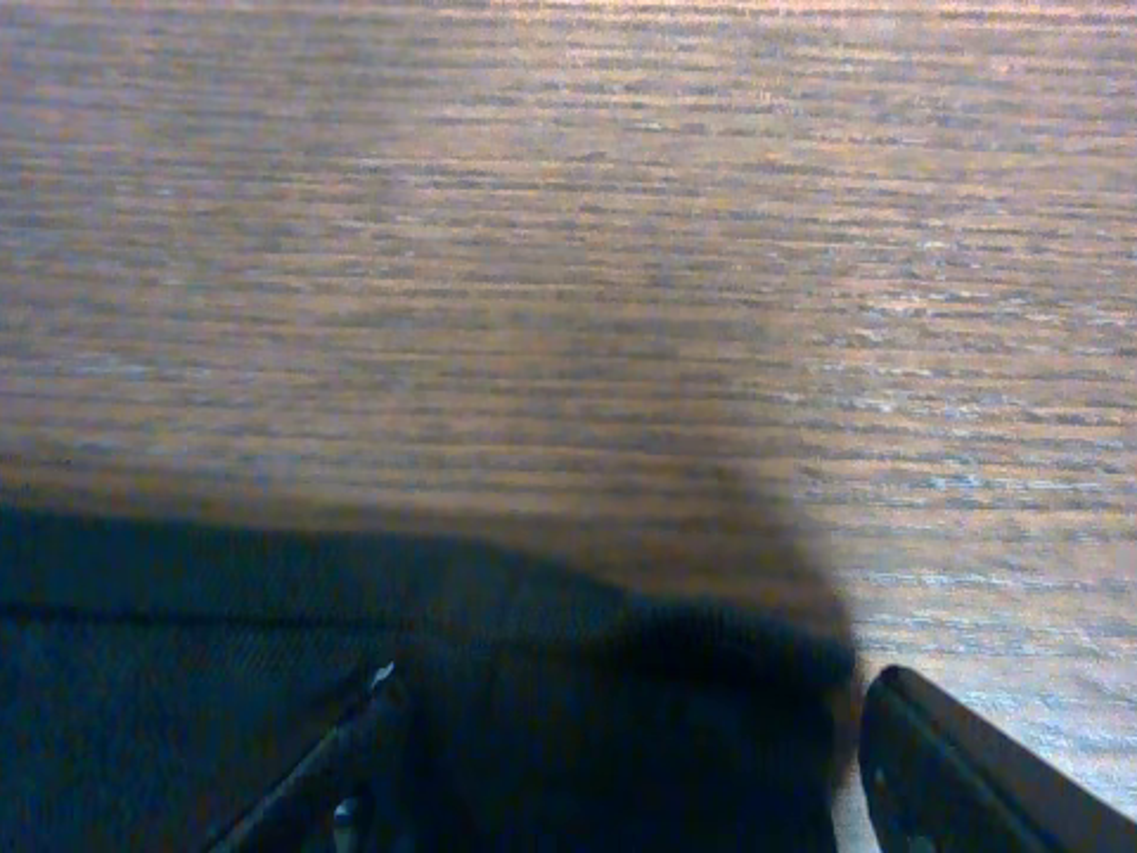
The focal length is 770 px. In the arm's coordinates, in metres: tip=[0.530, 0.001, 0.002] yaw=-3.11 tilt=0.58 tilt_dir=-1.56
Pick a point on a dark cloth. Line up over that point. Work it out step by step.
Dark cloth: at (117, 652)
Where the gripper would land: (633, 695)
Error right in the image: about -0.070 m
Error up in the image: about 0.004 m
Image right, in the arm's axes = (cos(yaw), sin(yaw)) = (cos(-3.11), sin(-3.11)) = (-1.000, -0.032)
Image up, in the arm's axes = (-sin(yaw), cos(yaw)) = (0.032, -1.000)
Move = error right * image right + error up * image up = -0.070 * (-1.000, -0.032) + 0.004 * (0.032, -1.000) = (0.070, -0.002) m
Target = tip + move = (0.530, 0.001) + (0.070, -0.002) = (0.600, -0.001) m
Length of the move = sqrt(0.070^2 + (-0.002)^2) = 0.070 m
Lined up before the move (within 0.02 m)? 0.070 >= 0.02, so no
